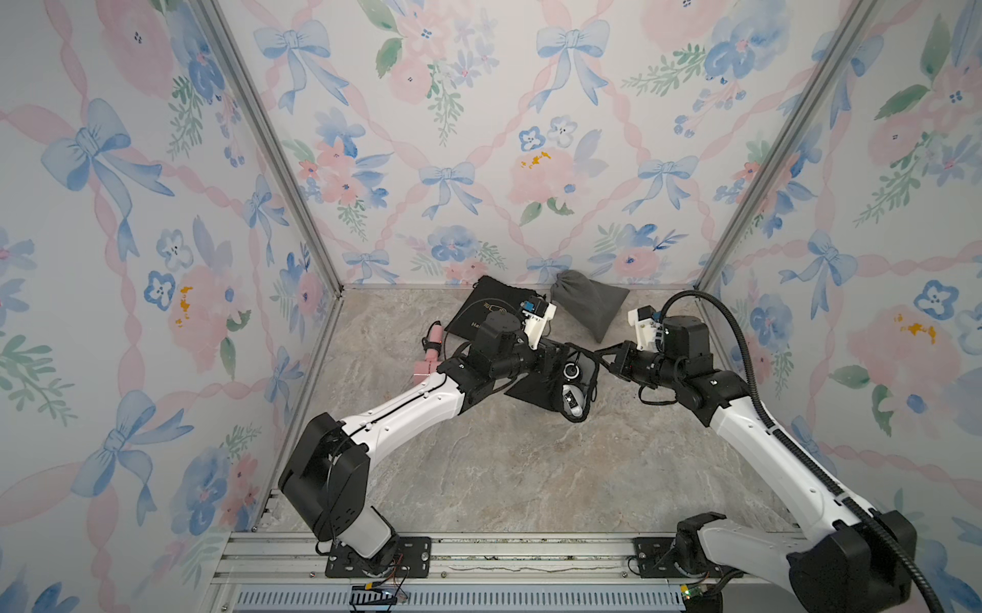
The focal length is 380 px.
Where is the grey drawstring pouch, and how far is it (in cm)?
(571, 289), 112.7 cm
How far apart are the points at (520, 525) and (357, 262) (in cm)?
87.6
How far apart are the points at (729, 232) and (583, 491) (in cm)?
82.0
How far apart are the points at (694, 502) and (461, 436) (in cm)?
53.6
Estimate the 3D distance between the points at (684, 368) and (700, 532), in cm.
29.0
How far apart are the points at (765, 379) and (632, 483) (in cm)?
46.0
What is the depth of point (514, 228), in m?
1.099
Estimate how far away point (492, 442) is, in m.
0.911
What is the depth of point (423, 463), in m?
0.879
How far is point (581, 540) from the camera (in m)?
0.788
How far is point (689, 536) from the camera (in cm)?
66.8
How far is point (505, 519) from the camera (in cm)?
80.5
